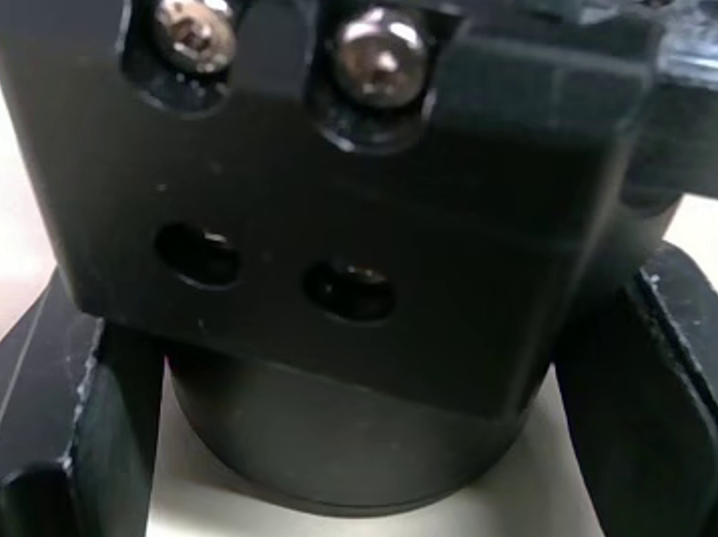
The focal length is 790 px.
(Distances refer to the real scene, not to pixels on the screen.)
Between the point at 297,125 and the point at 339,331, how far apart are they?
16mm

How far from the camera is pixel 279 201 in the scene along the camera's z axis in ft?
0.165

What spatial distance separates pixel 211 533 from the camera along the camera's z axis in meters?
0.085

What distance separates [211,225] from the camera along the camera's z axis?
52mm

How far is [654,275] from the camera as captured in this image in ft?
0.232

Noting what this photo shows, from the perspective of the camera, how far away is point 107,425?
0.065 metres

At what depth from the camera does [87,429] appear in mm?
62

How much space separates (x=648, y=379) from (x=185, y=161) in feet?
0.140

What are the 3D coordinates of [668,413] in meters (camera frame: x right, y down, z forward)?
(0.024, 0.011, 0.067)

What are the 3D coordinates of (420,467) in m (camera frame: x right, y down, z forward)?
(0.006, 0.019, 0.078)

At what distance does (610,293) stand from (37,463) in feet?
0.157

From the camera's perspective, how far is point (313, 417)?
0.071 metres

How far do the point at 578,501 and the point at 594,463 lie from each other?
1.6cm

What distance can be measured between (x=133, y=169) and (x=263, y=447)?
3.7cm

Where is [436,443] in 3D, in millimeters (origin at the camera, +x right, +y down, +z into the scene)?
(7, 16, 74)

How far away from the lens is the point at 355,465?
77 millimetres

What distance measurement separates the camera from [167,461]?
0.090 metres
